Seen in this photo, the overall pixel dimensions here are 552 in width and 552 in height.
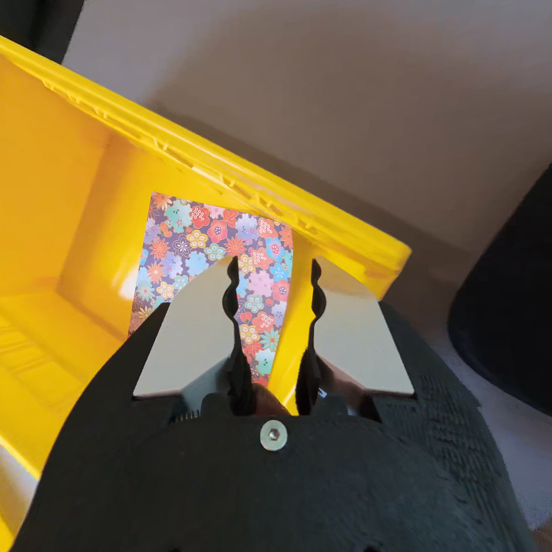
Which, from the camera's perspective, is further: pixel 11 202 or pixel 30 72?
pixel 11 202

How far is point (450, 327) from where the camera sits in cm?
16.6

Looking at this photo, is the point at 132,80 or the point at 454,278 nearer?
the point at 454,278

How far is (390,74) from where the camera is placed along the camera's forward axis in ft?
0.551

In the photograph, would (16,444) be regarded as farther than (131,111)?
Yes

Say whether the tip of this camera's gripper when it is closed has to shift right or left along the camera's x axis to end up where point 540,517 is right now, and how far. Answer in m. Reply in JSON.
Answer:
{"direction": "right", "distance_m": 0.187}

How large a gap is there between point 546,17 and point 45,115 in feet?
1.156

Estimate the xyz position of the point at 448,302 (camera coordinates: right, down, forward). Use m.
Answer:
(0.126, 0.019, 0.169)

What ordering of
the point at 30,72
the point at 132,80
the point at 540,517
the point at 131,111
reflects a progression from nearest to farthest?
1. the point at 131,111
2. the point at 30,72
3. the point at 540,517
4. the point at 132,80

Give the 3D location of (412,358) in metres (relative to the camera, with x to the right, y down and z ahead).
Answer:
(0.041, 0.025, 0.069)

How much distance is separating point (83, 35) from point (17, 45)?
0.566 ft

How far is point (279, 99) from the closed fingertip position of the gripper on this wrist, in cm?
14.1

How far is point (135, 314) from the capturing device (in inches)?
9.26

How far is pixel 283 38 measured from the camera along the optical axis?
184 millimetres

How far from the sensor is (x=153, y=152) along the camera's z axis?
0.196 meters

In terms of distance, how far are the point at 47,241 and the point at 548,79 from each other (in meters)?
0.414

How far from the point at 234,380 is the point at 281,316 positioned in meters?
0.122

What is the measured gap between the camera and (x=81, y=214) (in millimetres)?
241

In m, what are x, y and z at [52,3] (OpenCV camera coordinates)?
(-0.226, -0.275, 0.234)

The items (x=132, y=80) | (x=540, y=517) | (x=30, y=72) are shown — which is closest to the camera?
(x=30, y=72)

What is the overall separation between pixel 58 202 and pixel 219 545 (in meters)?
0.290

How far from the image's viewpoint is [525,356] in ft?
0.474

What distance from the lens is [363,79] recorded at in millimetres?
172

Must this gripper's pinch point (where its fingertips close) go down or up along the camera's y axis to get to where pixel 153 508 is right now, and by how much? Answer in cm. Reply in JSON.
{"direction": "down", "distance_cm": 5.0}

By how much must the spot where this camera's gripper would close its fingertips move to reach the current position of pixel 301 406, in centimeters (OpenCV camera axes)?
(2.2, 11.8, 4.8)

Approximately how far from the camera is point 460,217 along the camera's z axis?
0.536 feet

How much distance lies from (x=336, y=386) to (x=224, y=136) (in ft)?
0.700
